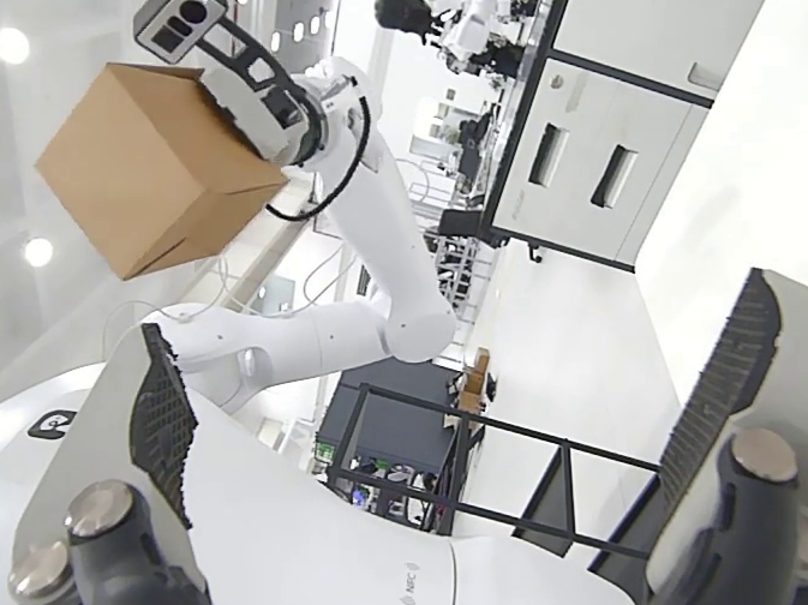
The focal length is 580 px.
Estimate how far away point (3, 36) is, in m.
3.938
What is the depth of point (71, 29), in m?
4.416
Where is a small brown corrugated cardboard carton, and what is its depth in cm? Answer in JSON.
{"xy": [148, 163], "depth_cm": 26.8}
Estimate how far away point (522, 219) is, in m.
1.179
